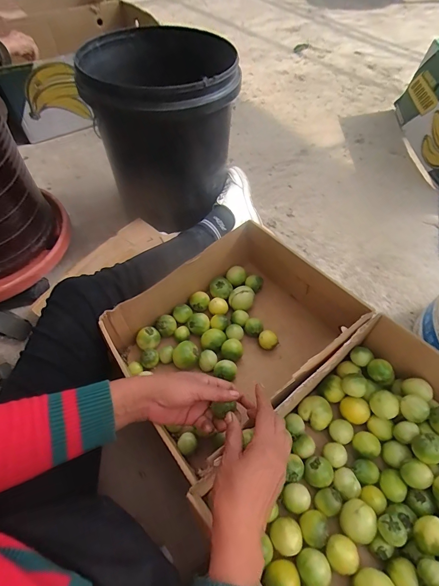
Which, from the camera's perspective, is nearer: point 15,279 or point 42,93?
point 15,279

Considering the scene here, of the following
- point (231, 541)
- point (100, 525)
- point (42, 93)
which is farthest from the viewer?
point (42, 93)

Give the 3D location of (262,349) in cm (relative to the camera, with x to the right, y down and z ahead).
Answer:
(7.6, 10.0, 56.7)

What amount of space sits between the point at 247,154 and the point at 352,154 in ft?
1.109

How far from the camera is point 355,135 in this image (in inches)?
43.38

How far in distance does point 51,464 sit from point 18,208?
478 mm

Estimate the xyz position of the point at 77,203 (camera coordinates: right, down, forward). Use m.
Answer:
(-0.387, -0.242, 0.879)

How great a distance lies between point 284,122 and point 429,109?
45.2cm

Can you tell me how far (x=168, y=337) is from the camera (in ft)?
1.900

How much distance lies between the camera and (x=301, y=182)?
38.33 inches

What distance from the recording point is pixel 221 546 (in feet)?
0.893

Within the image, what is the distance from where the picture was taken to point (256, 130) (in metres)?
1.135

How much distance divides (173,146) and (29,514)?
0.586 metres

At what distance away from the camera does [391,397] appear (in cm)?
43.7

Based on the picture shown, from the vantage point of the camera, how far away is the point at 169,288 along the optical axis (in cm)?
53.8

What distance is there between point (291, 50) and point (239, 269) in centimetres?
132.6

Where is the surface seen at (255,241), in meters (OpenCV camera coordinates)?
(0.064, -0.091, 0.570)

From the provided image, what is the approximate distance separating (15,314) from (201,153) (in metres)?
0.495

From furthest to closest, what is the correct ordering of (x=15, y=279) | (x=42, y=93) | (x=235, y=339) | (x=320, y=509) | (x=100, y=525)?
1. (x=42, y=93)
2. (x=15, y=279)
3. (x=235, y=339)
4. (x=320, y=509)
5. (x=100, y=525)

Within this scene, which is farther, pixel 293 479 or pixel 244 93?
pixel 244 93

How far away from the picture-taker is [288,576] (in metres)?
0.361

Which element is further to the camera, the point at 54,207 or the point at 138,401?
the point at 54,207

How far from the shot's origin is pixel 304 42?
143.0 centimetres
